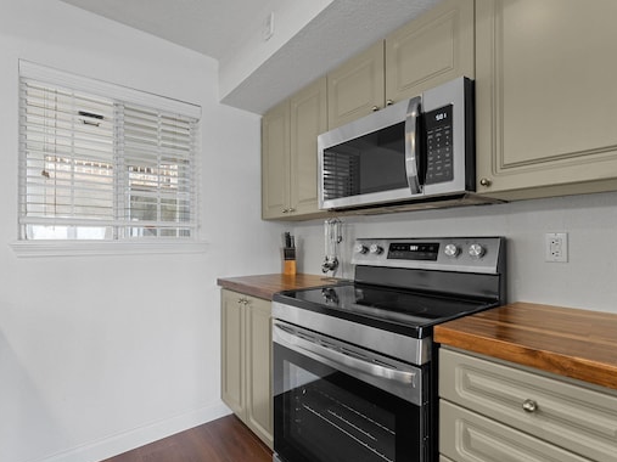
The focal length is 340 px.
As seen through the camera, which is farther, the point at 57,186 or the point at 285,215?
the point at 285,215

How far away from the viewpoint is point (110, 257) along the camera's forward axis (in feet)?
6.55

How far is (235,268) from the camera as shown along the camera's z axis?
8.22 feet

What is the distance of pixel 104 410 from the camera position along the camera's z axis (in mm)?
1951

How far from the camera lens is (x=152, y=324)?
84.2 inches

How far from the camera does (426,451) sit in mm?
1050

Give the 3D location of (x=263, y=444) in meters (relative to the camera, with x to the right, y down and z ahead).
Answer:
(-0.28, 1.33, 2.09)

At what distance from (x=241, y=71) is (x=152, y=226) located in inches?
44.7

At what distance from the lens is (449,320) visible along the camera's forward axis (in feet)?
3.68

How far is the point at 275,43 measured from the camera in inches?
72.5

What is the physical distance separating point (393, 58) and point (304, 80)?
671 mm

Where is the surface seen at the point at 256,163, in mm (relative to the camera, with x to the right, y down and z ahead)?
(-405, -515, 2652)

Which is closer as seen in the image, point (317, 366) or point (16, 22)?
point (317, 366)

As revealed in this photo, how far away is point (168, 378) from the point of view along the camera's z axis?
2190 millimetres

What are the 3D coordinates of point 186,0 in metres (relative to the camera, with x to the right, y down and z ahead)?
(-0.66, -1.24, 1.88)

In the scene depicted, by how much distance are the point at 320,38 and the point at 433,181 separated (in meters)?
0.91

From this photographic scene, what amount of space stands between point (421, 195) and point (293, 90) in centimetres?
126

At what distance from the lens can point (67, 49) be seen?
1.89 metres

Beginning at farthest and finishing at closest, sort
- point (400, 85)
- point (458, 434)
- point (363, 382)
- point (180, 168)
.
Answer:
point (180, 168), point (400, 85), point (363, 382), point (458, 434)

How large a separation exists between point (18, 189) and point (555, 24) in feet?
7.84

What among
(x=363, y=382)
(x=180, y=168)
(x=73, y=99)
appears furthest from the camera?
(x=180, y=168)

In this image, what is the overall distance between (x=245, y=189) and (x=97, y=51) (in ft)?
3.92
